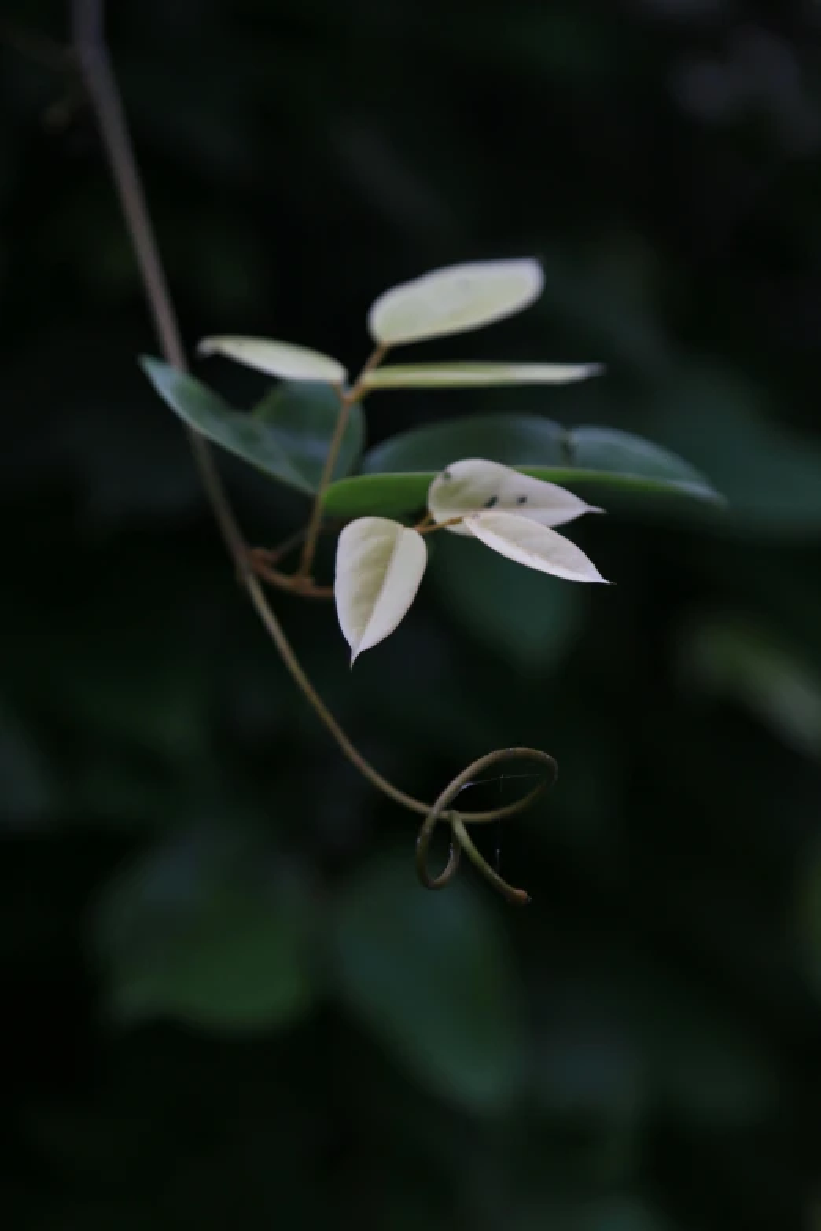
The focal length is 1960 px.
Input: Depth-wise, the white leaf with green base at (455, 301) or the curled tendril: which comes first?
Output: curled tendril
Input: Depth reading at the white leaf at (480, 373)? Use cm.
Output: 38.0
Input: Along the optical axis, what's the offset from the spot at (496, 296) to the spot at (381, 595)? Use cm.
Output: -6.3
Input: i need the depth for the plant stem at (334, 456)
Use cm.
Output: 37.3
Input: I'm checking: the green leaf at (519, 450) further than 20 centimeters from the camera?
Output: yes
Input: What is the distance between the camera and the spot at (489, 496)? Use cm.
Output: 34.6
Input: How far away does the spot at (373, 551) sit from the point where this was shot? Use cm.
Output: 33.4
